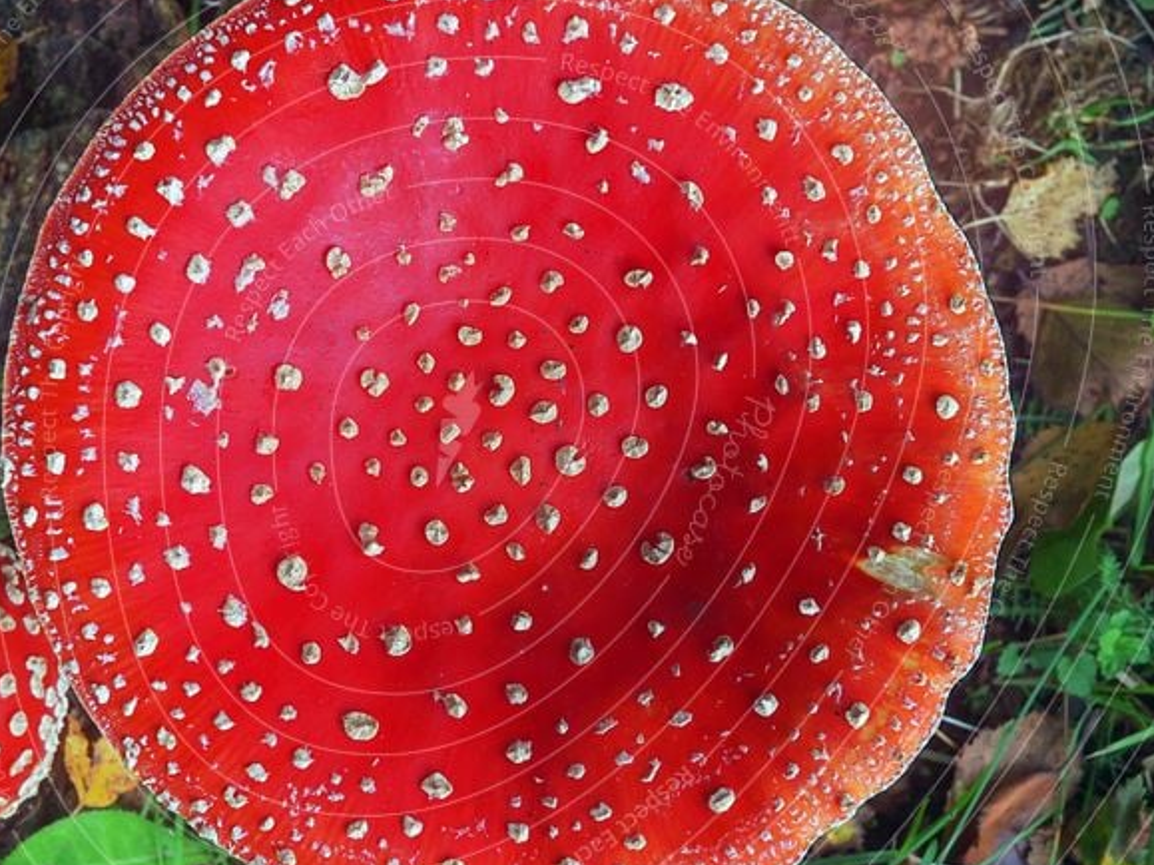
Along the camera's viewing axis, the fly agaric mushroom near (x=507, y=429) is 31.5 cm out.
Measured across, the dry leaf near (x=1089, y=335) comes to 3.3 cm.
